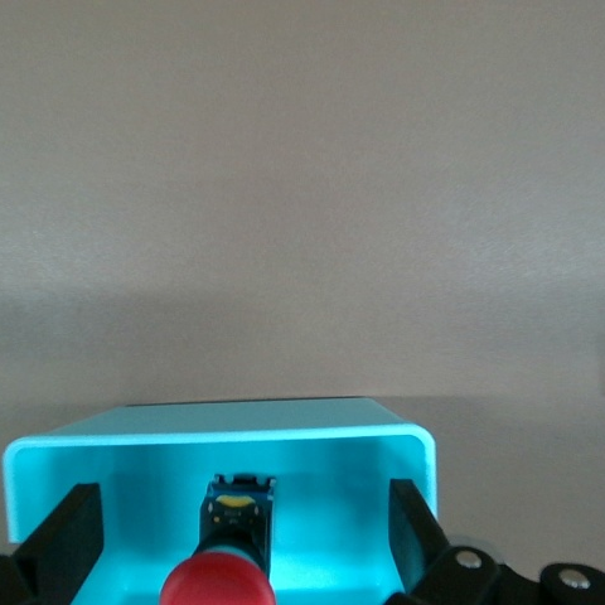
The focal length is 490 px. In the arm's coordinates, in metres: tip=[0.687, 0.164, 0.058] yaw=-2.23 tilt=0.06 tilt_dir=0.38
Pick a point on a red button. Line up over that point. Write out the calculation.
Red button: at (221, 586)
Going straight down, the gripper lands at: (264, 430)
Offset right in the image ≈ -0.007 m
Offset up in the image ≈ -0.025 m
Image right, in the arm's axes = (cos(yaw), sin(yaw)) = (cos(-2.23), sin(-2.23)) = (-0.612, -0.790)
Image up, in the arm's axes = (-sin(yaw), cos(yaw)) = (0.790, -0.612)
Move = offset right · image right + offset up · image up = -0.007 · (-0.612, -0.790) + (-0.025) · (0.790, -0.612) = (-0.015, 0.021) m
Goal = tip + move = (0.687, 0.164) + (-0.015, 0.021) = (0.672, 0.185) m
Distance to move = √((-0.015)² + 0.021²) = 0.026 m
Already lined up (within 0.02 m)? 0.026 ≥ 0.02, so no
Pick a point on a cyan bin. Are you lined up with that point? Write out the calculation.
Cyan bin: at (218, 435)
Going straight down, the gripper lands at: (264, 430)
Offset right in the image ≈ -0.010 m
Offset up in the image ≈ 0.019 m
Image right, in the arm's axes = (cos(yaw), sin(yaw)) = (cos(-2.23), sin(-2.23)) = (-0.612, -0.790)
Image up, in the arm's axes = (-sin(yaw), cos(yaw)) = (0.790, -0.612)
Move = offset right · image right + offset up · image up = -0.010 · (-0.612, -0.790) + 0.019 · (0.790, -0.612) = (0.021, -0.004) m
Goal = tip + move = (0.687, 0.164) + (0.021, -0.004) = (0.708, 0.160) m
Distance to move = √(0.021² + (-0.004)²) = 0.021 m
Lined up (within 0.02 m)? 0.021 ≥ 0.02, so no
